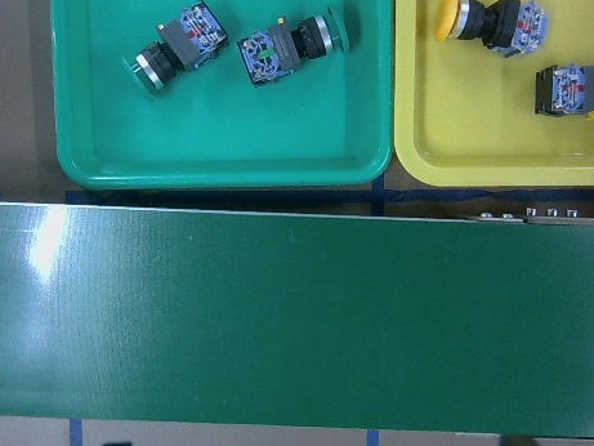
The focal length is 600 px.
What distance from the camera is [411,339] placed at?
420 millimetres

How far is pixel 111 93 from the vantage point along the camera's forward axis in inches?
18.36

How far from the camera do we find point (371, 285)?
0.42m

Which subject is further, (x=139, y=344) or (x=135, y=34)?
(x=135, y=34)

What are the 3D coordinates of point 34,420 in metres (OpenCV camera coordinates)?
(-0.218, 0.164, 0.483)

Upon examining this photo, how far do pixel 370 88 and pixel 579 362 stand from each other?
0.25 metres

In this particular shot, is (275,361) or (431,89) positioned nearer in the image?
(275,361)

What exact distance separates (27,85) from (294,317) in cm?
27.7

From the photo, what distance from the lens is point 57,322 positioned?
1.342ft

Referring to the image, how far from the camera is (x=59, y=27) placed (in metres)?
0.44

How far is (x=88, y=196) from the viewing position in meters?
0.47

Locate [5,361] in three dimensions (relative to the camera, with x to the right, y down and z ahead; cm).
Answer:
(-20.3, 9.7, 40.7)

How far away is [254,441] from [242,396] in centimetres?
9.6

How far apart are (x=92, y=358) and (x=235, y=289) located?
0.367 feet

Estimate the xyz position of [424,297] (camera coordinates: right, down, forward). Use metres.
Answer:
(0.088, 0.051, 0.419)

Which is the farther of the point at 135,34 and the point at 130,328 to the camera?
the point at 135,34

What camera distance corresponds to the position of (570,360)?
1.396 ft

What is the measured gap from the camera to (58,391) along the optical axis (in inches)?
16.18

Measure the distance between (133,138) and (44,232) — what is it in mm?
108

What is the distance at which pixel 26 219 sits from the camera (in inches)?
15.80

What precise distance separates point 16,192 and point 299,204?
227mm
